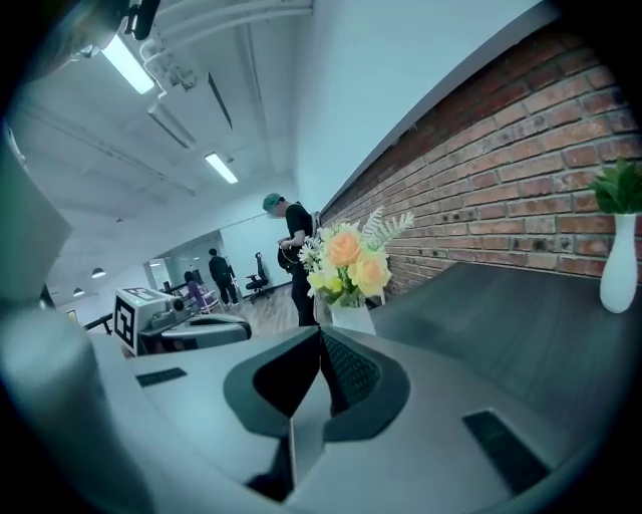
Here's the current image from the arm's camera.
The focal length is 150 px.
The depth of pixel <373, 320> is 45.0 cm.
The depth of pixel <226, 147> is 223.9 cm.
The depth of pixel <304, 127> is 166.4 cm.
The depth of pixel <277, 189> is 401.0 cm.
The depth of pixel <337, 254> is 15.8 cm.
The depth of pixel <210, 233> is 371.6 cm.
